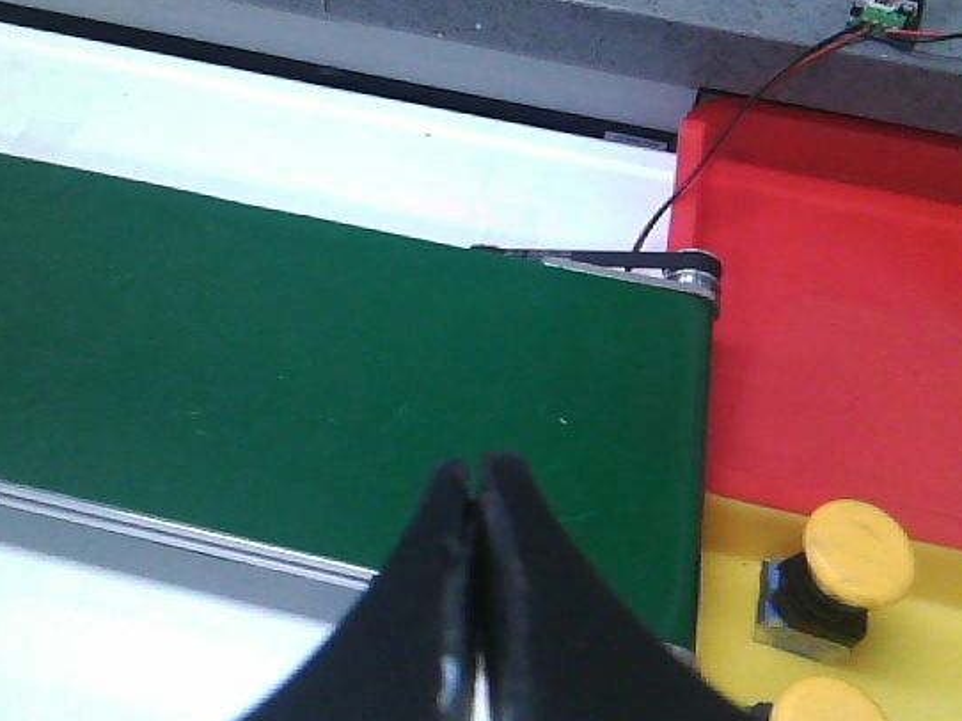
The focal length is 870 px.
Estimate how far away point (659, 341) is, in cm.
36.3
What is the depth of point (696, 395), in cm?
34.9
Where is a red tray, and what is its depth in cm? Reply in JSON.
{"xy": [879, 352], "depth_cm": 45.0}
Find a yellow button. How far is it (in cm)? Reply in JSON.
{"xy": [859, 553], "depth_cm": 30.6}
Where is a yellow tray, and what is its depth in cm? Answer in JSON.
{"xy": [950, 659], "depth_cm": 35.8}
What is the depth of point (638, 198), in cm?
50.9
